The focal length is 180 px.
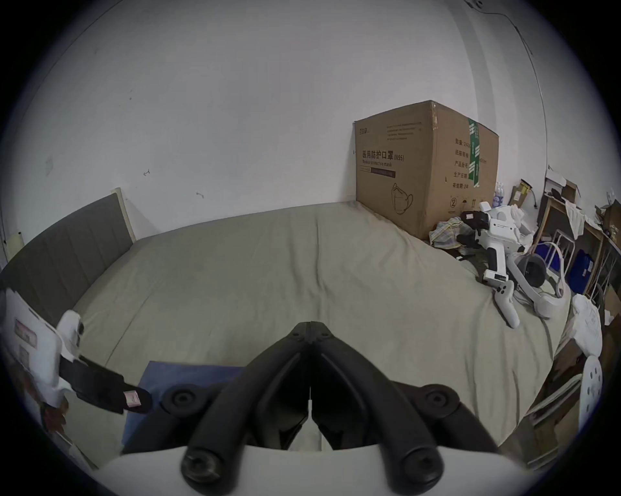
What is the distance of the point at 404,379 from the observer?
0.20 m

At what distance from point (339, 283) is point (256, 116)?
0.92 meters

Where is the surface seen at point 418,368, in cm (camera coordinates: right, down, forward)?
(16.8, 18.7, 21.3)

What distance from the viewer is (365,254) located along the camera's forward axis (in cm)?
52.0

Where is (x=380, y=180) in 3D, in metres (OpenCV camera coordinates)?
(0.334, -0.323, 0.791)

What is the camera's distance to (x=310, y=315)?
33.6cm

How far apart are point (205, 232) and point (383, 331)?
835 mm

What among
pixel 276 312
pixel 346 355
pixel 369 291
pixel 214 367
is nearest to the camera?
pixel 346 355

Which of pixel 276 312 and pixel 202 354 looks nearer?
pixel 202 354

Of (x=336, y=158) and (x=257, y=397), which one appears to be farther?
(x=336, y=158)

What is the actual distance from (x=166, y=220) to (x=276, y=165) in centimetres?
75.1

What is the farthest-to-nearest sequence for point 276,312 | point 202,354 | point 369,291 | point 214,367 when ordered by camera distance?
1. point 369,291
2. point 276,312
3. point 202,354
4. point 214,367

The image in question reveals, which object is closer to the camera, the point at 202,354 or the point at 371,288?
the point at 202,354

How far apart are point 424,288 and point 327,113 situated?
0.97 m

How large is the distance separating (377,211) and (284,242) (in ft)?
1.72

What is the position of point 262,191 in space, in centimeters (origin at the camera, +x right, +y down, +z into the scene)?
(-26.5, -31.7, 96.6)

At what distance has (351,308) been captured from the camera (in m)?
0.34

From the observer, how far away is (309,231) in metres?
0.69

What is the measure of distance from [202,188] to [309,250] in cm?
75.4

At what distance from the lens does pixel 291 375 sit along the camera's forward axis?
6.9cm

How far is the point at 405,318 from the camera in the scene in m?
0.31

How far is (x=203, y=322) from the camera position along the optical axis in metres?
0.32

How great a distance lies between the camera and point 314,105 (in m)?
0.80
